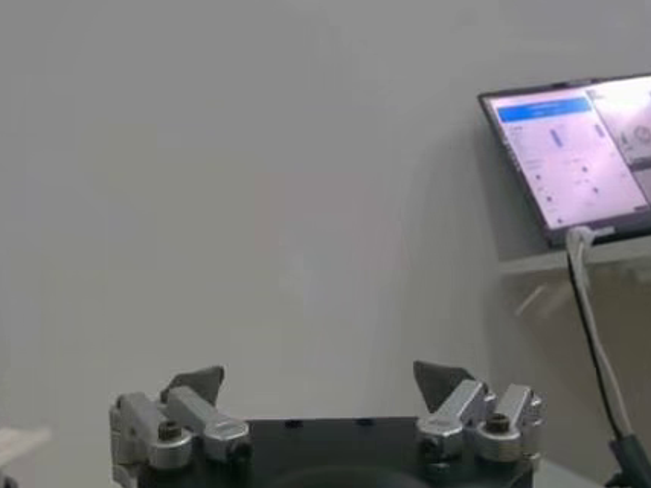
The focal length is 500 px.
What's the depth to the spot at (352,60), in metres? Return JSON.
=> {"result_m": 0.722}
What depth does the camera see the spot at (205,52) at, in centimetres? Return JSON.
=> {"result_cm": 67.1}
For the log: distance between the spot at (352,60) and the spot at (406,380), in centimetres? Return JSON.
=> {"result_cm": 45.3}
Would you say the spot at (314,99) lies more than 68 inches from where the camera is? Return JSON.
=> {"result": false}
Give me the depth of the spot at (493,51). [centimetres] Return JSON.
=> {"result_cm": 77.7}
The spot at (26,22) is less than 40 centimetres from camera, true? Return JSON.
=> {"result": false}
